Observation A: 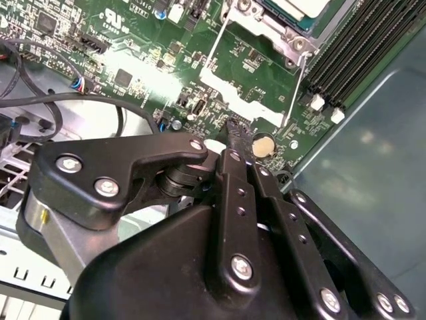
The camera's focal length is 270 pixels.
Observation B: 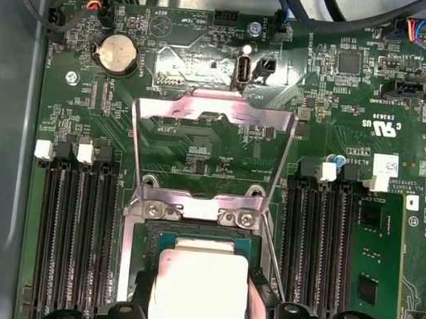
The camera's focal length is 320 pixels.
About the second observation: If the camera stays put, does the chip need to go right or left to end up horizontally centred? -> left
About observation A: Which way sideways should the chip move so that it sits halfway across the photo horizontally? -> right
